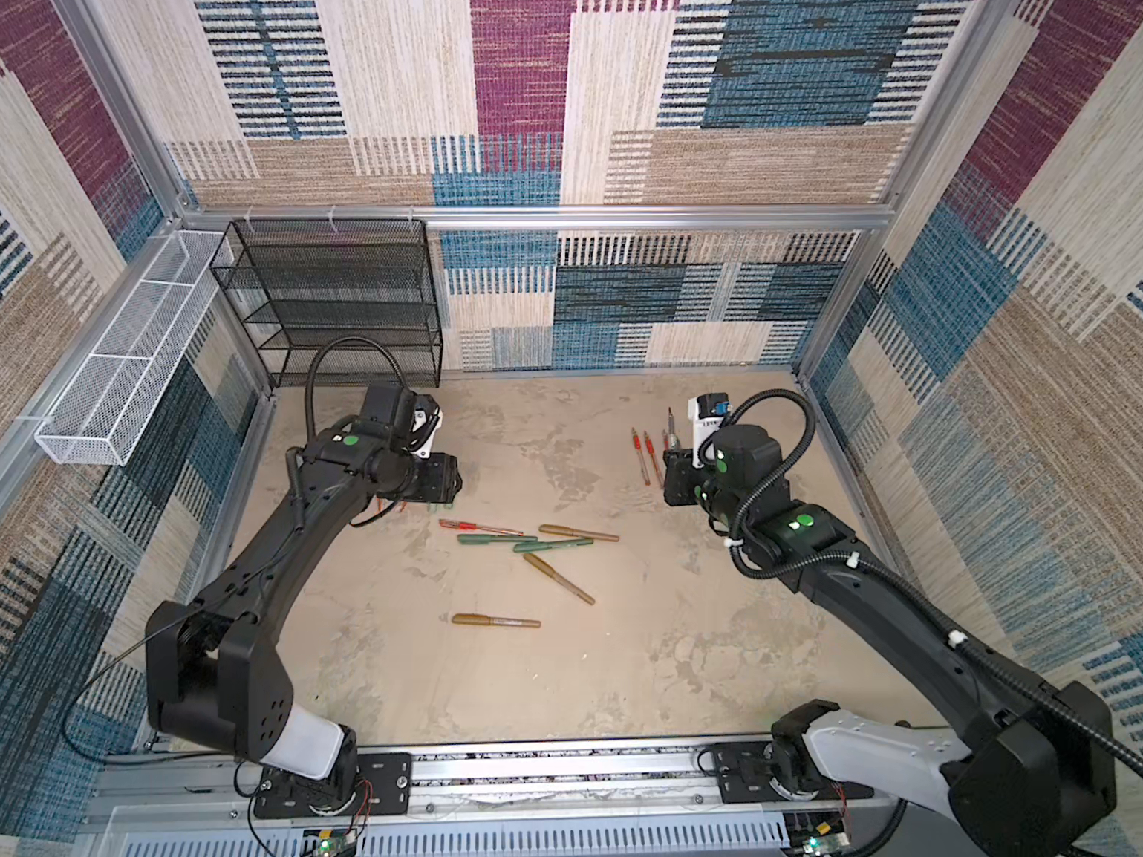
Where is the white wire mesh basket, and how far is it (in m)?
(93, 419), 0.710 m
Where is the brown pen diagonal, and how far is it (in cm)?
(552, 573), 92.8 cm
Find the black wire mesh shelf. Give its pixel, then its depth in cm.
(323, 301), 111.7 cm
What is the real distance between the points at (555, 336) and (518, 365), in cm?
11.0
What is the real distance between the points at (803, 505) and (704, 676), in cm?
36.9
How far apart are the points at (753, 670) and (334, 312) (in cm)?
97.5
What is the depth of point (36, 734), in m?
0.667
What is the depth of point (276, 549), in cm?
48.6
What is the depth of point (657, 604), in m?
0.900
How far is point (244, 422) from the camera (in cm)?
119.2
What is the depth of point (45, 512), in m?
0.688
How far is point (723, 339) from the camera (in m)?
1.210
